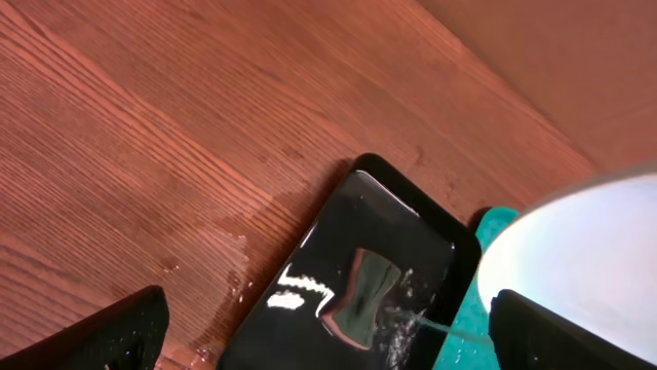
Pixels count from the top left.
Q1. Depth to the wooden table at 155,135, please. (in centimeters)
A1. 33.4 centimeters

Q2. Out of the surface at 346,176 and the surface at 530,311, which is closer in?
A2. The surface at 530,311

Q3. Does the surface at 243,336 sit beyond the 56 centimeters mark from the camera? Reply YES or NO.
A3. NO

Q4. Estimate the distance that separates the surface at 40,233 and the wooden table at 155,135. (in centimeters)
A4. 12.8 centimeters

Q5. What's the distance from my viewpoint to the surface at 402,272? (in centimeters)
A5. 38.4 centimeters

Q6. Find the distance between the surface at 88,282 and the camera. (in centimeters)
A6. 28.8 centimeters

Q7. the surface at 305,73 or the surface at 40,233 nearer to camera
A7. The surface at 40,233

